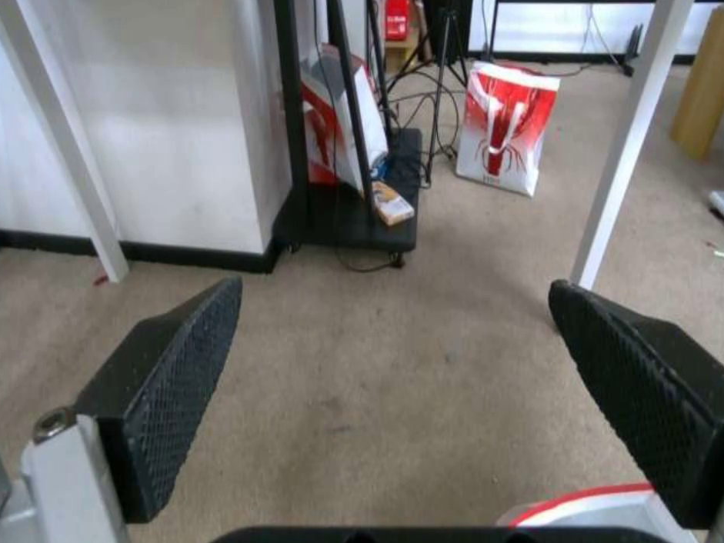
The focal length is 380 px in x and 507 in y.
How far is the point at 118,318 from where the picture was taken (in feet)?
3.10

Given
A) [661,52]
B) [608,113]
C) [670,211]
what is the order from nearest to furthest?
1. [661,52]
2. [670,211]
3. [608,113]

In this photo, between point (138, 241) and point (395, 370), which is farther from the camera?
point (138, 241)

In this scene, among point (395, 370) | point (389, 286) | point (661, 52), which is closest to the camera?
point (661, 52)

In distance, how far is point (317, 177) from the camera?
4.025ft

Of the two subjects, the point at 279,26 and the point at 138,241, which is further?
the point at 138,241

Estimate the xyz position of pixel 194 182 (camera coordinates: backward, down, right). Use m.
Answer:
(-0.954, -0.170, -0.429)

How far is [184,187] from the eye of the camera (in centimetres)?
96.5

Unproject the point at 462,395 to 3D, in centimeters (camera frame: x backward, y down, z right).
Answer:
(-77.7, 19.5, 20.8)

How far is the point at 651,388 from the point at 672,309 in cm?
111.0

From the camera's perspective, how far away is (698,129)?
1522mm

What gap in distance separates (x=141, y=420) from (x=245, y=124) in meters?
0.88

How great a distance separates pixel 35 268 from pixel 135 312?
1.352 feet

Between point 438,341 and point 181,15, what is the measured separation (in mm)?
774

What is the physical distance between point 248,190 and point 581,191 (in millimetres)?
1156

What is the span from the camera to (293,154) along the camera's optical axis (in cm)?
100.4

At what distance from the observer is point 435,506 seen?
0.62 meters

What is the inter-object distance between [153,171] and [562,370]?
41.11 inches

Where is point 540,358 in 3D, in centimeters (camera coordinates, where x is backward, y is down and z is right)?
(-83.3, 14.7, 40.0)

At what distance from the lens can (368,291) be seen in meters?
1.00

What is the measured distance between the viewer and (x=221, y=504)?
635mm

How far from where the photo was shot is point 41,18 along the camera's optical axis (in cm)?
81.6

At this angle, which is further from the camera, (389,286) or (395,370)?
(389,286)
